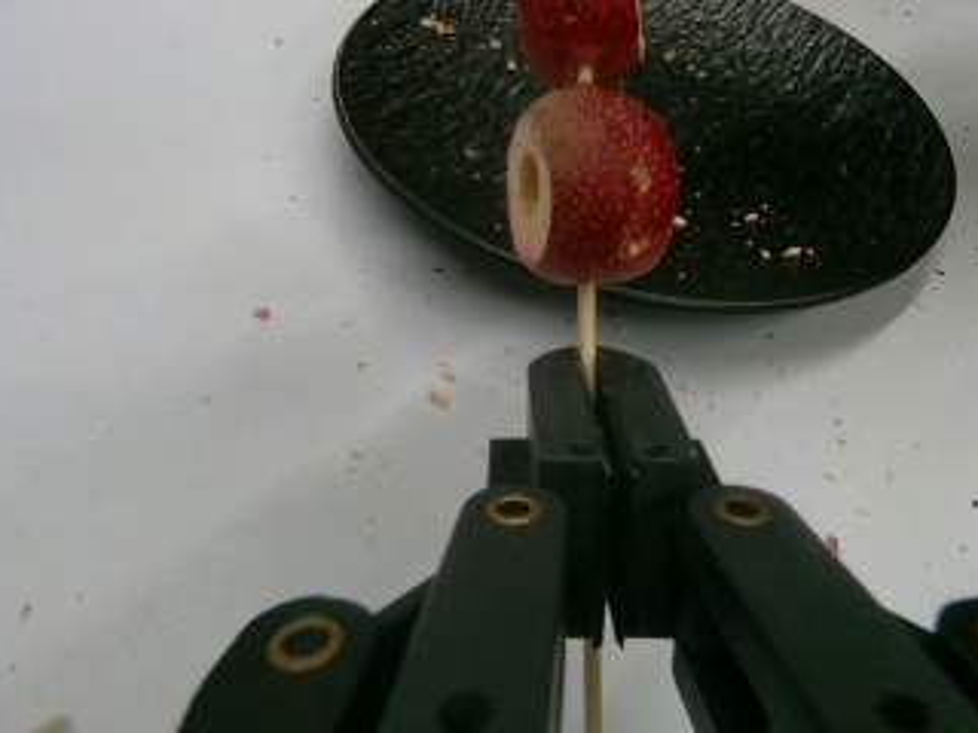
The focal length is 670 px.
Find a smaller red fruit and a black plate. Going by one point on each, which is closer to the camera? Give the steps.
Smaller red fruit: pixel (591, 151), depth ~ 8.0 cm
Black plate: pixel (814, 160), depth ~ 22.9 cm
Compare the depths: 8.0 < 22.9
Closer to the camera: smaller red fruit
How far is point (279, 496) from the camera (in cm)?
14.7
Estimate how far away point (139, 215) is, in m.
0.195
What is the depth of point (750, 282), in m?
0.176
